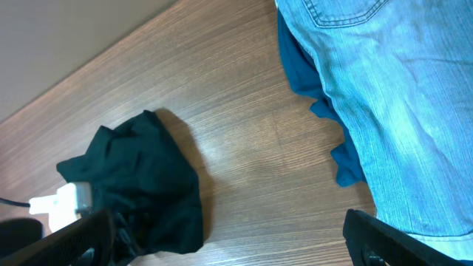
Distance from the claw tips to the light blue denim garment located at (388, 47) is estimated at 30.8 centimetres.
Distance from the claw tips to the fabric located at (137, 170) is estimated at 39.5 centimetres.
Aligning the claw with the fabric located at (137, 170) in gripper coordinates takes 18.2 centimetres left and 17.7 centimetres down.
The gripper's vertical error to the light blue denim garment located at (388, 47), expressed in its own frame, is 4.5 centimetres up.
